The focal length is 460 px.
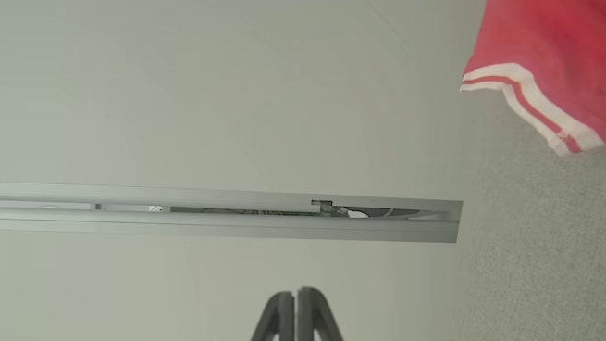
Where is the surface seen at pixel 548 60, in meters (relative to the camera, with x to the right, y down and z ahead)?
(0.106, -0.047, 0.205)

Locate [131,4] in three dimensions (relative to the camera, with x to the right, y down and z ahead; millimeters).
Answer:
(-230, -221, 632)

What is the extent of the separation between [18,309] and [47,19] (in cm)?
43.5

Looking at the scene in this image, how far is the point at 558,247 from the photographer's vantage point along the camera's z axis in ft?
0.834

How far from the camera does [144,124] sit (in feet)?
2.143

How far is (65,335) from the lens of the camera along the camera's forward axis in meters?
0.696

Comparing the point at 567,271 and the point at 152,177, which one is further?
the point at 152,177

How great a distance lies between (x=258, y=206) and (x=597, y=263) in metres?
0.504

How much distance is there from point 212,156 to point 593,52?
1.762ft

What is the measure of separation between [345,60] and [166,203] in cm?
32.9

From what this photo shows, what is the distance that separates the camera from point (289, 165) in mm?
671

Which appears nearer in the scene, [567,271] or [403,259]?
[567,271]

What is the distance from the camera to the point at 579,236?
23.4 cm

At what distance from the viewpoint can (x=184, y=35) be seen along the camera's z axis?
2.106ft

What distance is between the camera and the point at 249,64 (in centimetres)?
65.1

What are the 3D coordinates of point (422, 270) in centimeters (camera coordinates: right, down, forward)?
(18.6, 15.6, 70.3)

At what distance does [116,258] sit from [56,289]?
0.110 metres

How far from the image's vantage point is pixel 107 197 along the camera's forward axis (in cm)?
66.5

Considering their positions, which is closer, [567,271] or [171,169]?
[567,271]

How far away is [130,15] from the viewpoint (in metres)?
0.634

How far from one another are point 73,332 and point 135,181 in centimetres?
27.4
